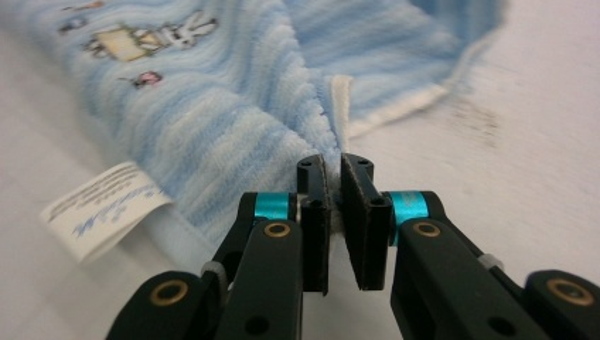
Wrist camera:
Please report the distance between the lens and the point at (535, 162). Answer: 128 mm.
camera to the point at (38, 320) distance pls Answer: 106 mm.
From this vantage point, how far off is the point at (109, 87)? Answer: 130 mm.
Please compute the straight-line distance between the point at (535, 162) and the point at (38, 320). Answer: 198 mm.
